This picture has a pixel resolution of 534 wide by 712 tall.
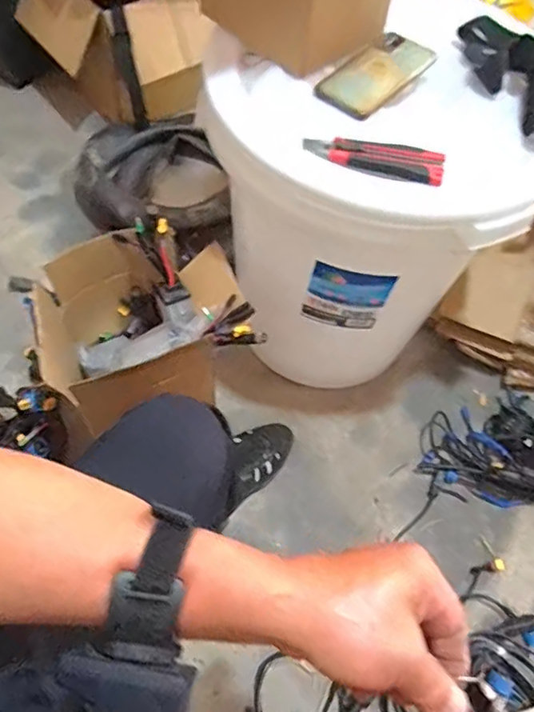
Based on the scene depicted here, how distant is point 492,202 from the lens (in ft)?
1.924

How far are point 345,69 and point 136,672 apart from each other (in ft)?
2.080

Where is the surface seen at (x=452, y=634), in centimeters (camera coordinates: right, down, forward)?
(10.3, 15.4, 30.8)

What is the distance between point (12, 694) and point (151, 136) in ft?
3.758

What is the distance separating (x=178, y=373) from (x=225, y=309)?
10.4cm

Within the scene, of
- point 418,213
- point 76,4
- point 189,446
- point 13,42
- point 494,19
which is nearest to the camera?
point 189,446

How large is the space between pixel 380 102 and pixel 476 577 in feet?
2.371

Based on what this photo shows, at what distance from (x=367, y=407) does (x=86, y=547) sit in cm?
78.3

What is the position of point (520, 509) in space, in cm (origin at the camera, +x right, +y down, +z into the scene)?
(43.6, 26.4, 95.5)

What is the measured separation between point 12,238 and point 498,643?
1.151 metres

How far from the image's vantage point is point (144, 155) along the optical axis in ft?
4.128

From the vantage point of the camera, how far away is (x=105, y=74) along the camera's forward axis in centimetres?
123.9

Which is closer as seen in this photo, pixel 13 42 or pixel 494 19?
pixel 494 19

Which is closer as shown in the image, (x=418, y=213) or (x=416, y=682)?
(x=416, y=682)

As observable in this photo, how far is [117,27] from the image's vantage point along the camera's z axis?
3.777 feet

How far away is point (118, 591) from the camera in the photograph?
27.2 centimetres

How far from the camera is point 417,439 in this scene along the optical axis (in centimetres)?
98.8

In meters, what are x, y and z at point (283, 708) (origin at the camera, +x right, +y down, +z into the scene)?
(0.023, 0.487, 0.767)

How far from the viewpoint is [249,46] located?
697 millimetres

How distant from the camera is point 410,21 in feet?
2.343

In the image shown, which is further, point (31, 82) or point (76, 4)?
point (31, 82)

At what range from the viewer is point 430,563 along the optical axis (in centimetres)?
30.7

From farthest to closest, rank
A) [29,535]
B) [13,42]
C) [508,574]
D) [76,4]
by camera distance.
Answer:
[13,42] > [76,4] > [508,574] > [29,535]
